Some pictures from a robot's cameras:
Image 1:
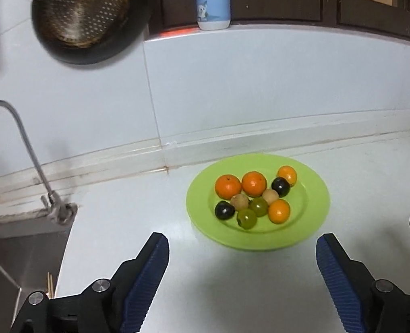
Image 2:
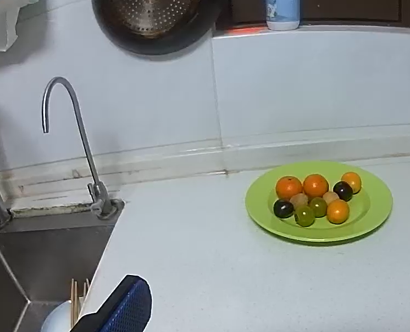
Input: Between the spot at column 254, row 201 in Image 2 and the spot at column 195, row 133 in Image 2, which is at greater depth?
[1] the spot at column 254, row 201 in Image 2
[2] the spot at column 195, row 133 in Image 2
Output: 2
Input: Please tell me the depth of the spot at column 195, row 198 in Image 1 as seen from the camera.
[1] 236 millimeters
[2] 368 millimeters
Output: 2
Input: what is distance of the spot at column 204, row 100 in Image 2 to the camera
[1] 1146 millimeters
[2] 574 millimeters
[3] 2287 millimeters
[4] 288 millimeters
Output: 2
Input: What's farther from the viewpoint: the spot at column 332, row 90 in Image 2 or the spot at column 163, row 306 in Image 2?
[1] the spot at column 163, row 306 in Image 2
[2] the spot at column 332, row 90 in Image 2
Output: 2
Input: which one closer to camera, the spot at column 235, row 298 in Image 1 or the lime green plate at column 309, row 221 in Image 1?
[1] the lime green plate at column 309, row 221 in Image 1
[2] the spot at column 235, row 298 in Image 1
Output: 2
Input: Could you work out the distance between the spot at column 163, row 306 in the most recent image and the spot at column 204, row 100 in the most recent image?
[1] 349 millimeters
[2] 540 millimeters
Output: 1
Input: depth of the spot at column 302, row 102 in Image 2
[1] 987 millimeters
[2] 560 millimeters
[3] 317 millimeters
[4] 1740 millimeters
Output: 2
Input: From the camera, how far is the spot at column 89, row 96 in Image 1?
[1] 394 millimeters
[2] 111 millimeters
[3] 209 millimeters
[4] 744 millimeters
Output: 1
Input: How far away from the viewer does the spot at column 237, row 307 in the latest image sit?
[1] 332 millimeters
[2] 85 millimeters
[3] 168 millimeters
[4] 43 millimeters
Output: 1
